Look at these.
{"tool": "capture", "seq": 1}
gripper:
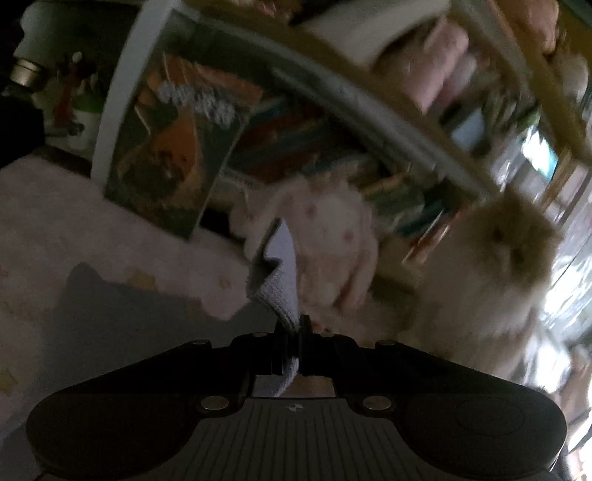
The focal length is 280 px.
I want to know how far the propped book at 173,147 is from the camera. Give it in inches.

About 12.7 in

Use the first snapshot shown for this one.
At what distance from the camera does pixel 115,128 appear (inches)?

About 12.2 in

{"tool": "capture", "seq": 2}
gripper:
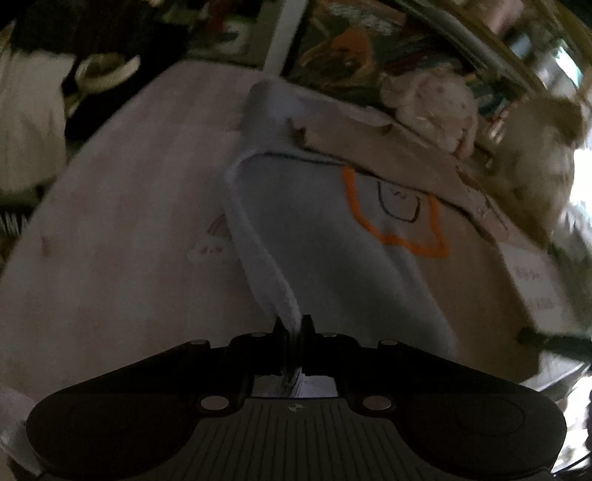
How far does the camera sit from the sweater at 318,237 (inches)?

About 8.4 in

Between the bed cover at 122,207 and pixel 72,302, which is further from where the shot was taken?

The bed cover at 122,207

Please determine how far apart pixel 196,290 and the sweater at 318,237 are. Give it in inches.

About 3.9 in

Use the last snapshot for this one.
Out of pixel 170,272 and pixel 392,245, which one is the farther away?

Pixel 392,245

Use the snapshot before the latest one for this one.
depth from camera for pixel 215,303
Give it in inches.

About 12.5 in

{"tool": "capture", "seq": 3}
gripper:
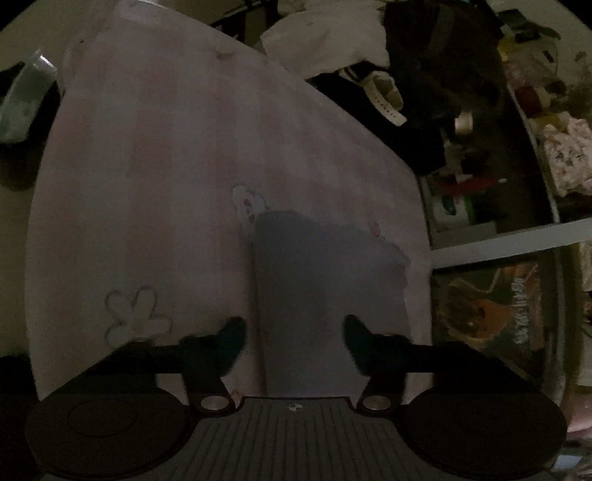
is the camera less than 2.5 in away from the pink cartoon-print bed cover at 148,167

No

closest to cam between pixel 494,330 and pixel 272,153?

Pixel 272,153

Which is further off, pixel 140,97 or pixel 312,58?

Pixel 312,58

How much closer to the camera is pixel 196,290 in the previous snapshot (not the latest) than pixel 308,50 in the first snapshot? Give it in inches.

4.9 in

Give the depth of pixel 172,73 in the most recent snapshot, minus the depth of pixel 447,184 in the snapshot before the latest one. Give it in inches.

-8.2 in

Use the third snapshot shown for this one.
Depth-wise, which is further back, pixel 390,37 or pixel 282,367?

Pixel 390,37

